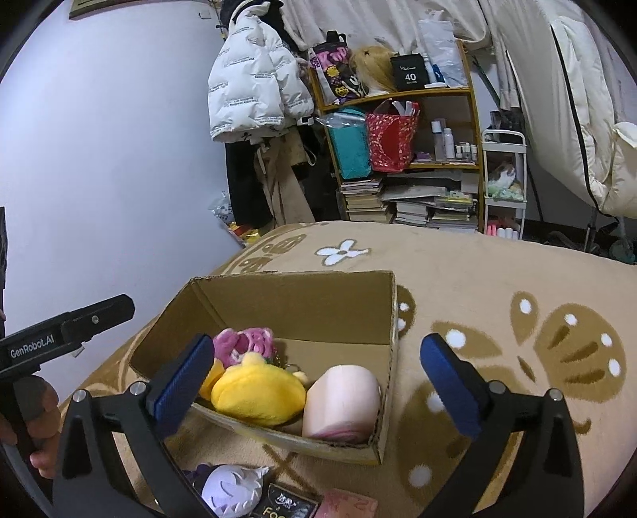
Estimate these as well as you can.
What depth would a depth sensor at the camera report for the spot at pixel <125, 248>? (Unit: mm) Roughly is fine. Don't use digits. Nine hundred five millimetres.
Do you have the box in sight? Yes.
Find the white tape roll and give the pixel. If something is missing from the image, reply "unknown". unknown
